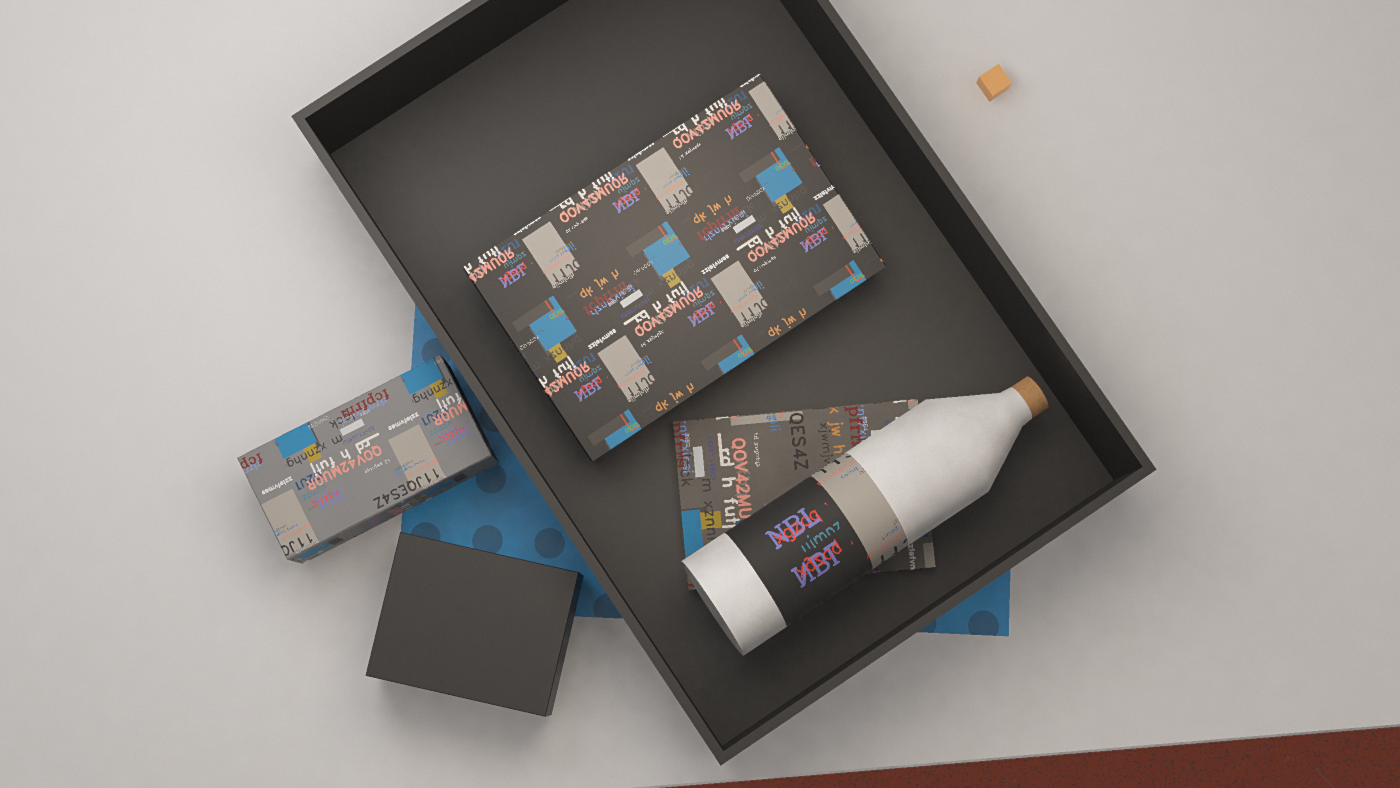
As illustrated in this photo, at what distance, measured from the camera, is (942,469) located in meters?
1.654

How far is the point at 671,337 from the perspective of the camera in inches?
67.06

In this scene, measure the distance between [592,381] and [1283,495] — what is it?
0.571 metres

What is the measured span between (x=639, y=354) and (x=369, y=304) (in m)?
0.240

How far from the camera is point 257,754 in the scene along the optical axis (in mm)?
1726

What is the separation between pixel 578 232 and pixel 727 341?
0.146 m

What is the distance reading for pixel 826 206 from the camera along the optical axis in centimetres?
171.4

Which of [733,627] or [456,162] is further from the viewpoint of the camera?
[456,162]

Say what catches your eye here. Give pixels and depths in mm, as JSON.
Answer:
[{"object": "cube", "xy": [994, 82], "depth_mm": 1775}]

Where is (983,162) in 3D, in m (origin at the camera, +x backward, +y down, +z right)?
(-1.786, -0.193, 0.236)

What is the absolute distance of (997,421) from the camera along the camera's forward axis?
1.678m

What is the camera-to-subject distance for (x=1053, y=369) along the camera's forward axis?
1.707 m

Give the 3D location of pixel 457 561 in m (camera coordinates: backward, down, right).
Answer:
(-1.676, 0.131, -0.189)

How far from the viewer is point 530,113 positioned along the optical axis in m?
1.789

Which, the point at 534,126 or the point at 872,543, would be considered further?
the point at 534,126

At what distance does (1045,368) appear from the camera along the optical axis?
1730mm

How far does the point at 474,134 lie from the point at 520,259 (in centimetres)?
15.0
